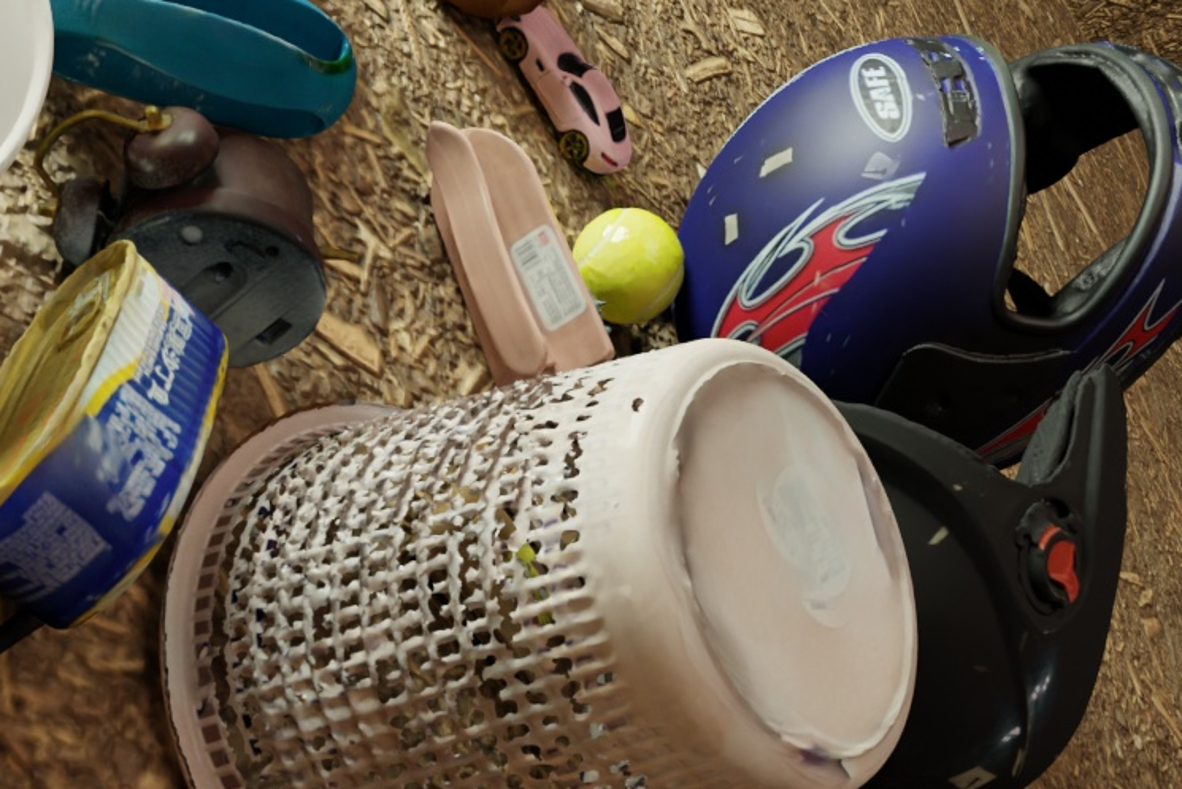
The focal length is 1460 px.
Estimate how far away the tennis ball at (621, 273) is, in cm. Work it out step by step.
Edge pixels: (627, 207), (627, 325)
Physical span parallel to the image plane ≈ 6.8 cm
Span in the image = 325 - 207 = 118 px
Depth = focal length × physical span / span in the image = 1460 × 6.8 / 118 = 84.1 cm
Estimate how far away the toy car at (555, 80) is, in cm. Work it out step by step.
Edge pixels: (523, 14), (619, 172)
Physical span parallel to the image plane ≈ 11.5 cm
Span in the image = √((619 - 523)² + (172 - 14)²) = 185 px
Depth = focal length × physical span / span in the image = 1460 × 11.5 / 185 = 90.8 cm
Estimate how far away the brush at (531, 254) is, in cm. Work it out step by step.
Edge pixels: (465, 128), (557, 373)
Physical span parallel to the image plane ≈ 13.2 cm
Span in the image = √((557 - 465)² + (373 - 128)²) = 262 px
Depth = focal length × physical span / span in the image = 1460 × 13.2 / 262 = 73.6 cm
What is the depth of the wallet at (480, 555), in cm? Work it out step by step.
Edge pixels: (493, 431), (493, 711)
Physical span parallel to the image plane ≈ 12.9 cm
Span in the image = 711 - 431 = 280 px
Depth = focal length × physical span / span in the image = 1460 × 12.9 / 280 = 67.3 cm
